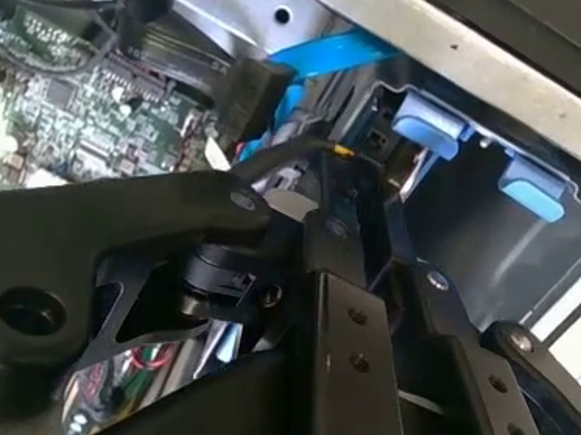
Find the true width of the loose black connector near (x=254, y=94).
0.4 inches.
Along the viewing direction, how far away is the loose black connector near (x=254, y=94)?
4.3 inches.
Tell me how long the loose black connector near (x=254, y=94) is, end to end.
0.7 inches.
